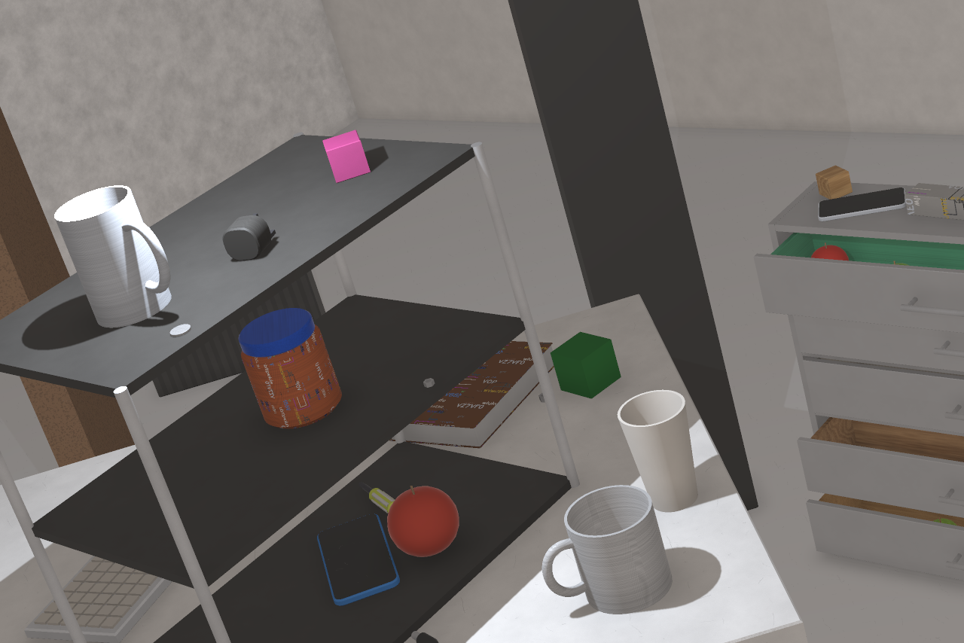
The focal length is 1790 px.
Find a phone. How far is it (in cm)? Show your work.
Location: (357, 559)
Edges: (325, 570), (389, 549)
Size in the image = √((389 − 325)² + (570 − 549)²) = 67 px
Physical size ≈ 7.2 cm
Depth = focal length × physical size / size in the image = 1790 × 7.2 / 67 = 192.4 cm
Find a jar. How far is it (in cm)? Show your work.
Location: (289, 368)
Edges: (269, 312), (309, 424)
Size in the image = √((309 − 269)² + (424 − 312)²) = 119 px
Physical size ≈ 12.1 cm
Depth = focal length × physical size / size in the image = 1790 × 12.1 / 119 = 182.0 cm
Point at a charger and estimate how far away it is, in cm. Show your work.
Location: (247, 237)
Edges: (230, 255), (264, 220)
Size in the image = √((264 − 230)² + (255 − 220)²) = 49 px
Physical size ≈ 4.6 cm
Depth = focal length × physical size / size in the image = 1790 × 4.6 / 49 = 168.0 cm
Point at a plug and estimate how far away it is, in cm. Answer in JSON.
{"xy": [423, 638], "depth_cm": 178.0}
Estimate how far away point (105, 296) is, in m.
1.62
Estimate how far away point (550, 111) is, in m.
3.15
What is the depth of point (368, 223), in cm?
170.7
